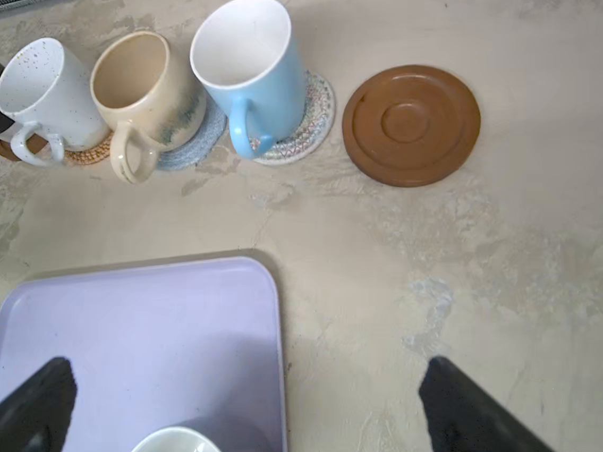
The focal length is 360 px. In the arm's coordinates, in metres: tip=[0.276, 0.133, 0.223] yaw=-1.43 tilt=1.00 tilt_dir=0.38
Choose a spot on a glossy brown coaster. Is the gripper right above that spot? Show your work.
Glossy brown coaster: at (412, 125)
Spot straight below the gripper: (339, 381)
Gap right in the image ≈ 0.086 m
Gap up in the image ≈ 0.184 m
Image right, in the arm's axes = (cos(yaw), sin(yaw)) = (cos(-1.43), sin(-1.43)) = (0.140, -0.990)
Image up, in the arm's axes = (-sin(yaw), cos(yaw)) = (0.990, 0.140)
Move = gap right * image right + gap up * image up = 0.086 * (0.140, -0.990) + 0.184 * (0.990, 0.140) = (0.194, -0.059) m
Target = tip + move = (0.276, 0.133) + (0.194, -0.059) = (0.470, 0.074) m
Length of the move = sqrt(0.194^2 + (-0.059)^2) = 0.203 m
Lined up (within 0.02 m)? 0.203 >= 0.02, so no
